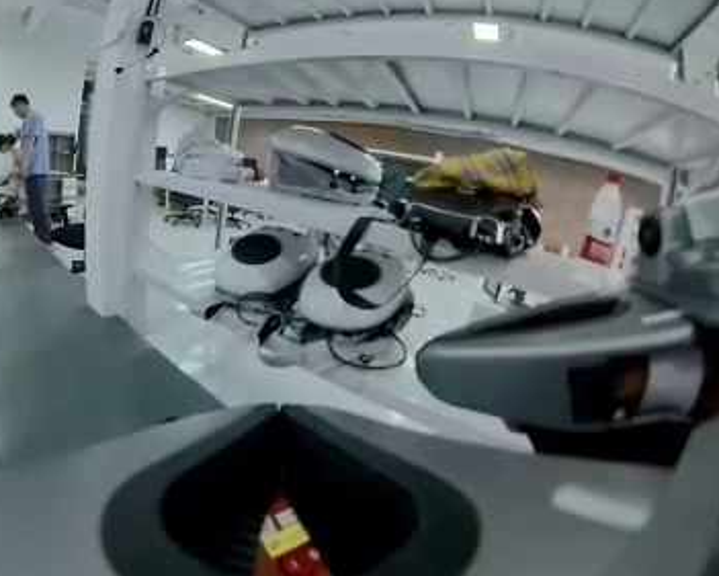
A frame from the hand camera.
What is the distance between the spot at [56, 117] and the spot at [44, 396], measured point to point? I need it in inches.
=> My estimate is 167.7 inches.
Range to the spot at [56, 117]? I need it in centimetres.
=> Roughly 239.2 centimetres from the viewpoint.
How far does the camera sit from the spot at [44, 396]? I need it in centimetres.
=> Roughly 66.4 centimetres.
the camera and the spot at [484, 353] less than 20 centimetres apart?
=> yep
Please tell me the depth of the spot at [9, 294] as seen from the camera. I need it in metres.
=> It's about 0.982 metres away.
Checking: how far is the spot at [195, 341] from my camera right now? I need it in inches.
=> Roughly 57.4 inches from the viewpoint.
